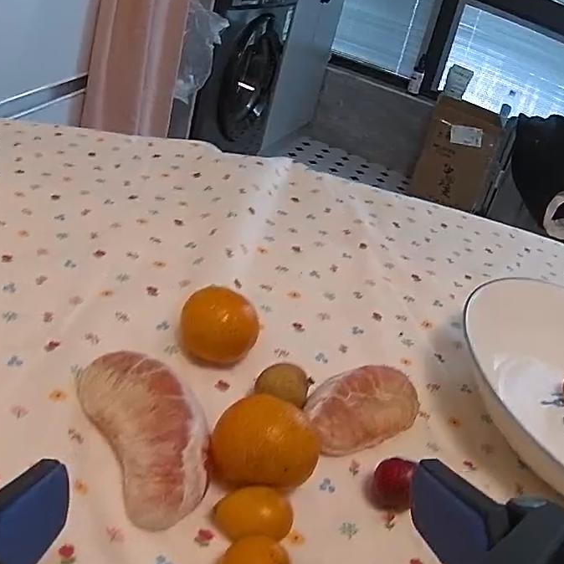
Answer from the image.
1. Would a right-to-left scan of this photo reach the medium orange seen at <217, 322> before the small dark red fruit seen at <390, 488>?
No
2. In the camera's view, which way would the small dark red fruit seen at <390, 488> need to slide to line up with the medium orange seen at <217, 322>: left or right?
Left
